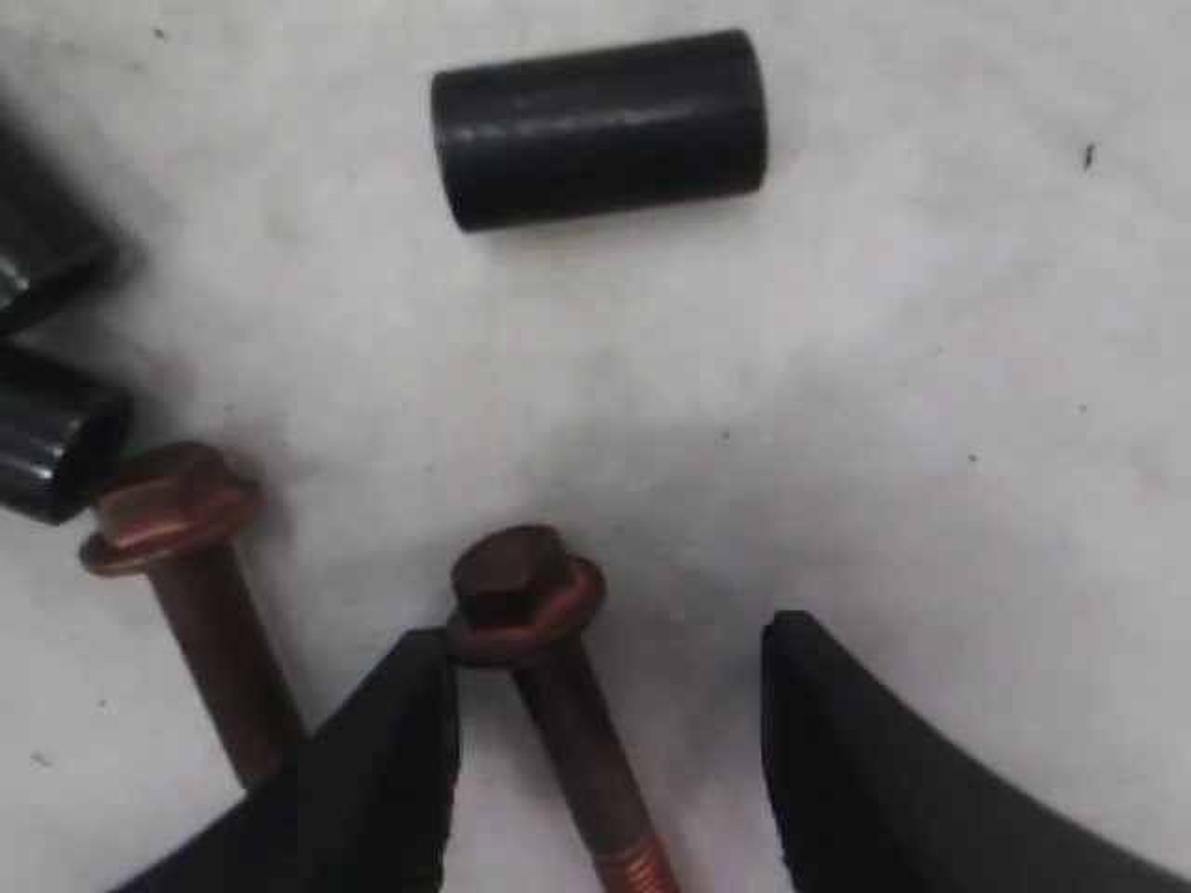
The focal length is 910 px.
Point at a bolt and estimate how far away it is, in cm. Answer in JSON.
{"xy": [172, 506], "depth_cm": 10.1}
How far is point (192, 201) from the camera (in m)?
0.102
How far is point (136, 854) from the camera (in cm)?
12.7
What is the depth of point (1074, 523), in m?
0.118
